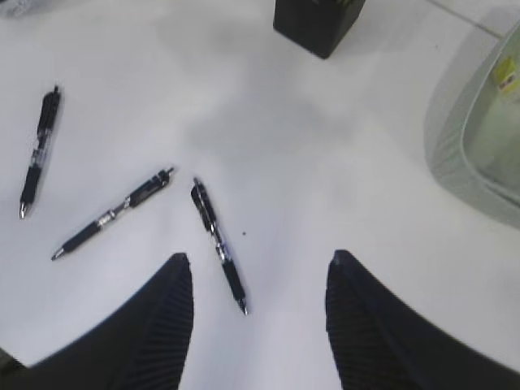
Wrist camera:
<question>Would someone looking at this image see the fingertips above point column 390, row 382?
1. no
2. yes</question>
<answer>2.</answer>
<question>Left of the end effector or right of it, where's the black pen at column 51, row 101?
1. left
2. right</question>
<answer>1.</answer>
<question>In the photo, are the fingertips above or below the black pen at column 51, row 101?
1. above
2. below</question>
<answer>2.</answer>
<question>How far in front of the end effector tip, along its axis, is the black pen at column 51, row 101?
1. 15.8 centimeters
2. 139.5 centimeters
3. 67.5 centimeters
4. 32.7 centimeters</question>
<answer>4.</answer>
